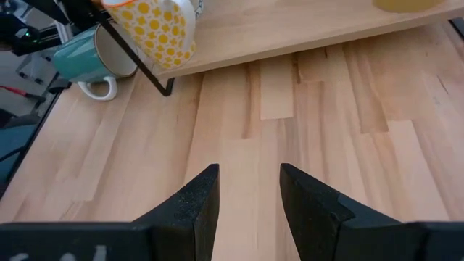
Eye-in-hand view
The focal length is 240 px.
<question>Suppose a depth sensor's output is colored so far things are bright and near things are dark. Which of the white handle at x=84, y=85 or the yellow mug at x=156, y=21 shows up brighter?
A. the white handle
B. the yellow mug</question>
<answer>A</answer>
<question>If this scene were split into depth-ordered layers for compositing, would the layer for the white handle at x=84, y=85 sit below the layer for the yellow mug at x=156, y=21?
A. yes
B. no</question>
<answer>A</answer>
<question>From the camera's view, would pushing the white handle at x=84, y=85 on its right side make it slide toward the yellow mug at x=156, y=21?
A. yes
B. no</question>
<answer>B</answer>
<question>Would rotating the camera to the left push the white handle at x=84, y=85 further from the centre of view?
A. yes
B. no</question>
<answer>B</answer>
